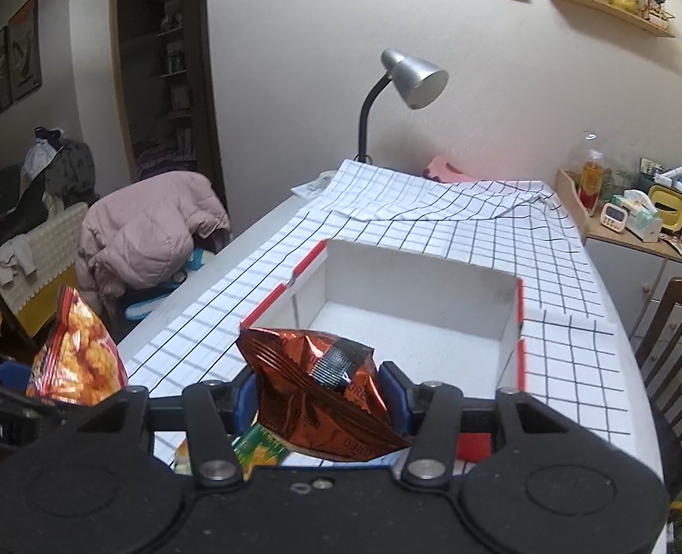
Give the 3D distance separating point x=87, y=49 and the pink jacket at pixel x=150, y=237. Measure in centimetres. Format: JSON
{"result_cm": 149.6}
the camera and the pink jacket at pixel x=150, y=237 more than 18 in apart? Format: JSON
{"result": true}
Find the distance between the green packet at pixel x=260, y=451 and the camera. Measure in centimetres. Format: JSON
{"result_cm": 29.4}
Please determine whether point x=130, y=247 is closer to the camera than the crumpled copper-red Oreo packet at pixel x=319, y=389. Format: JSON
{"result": false}
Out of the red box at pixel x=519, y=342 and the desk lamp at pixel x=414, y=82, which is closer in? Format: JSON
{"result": "red box"}
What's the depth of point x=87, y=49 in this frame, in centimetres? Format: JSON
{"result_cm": 130.6}
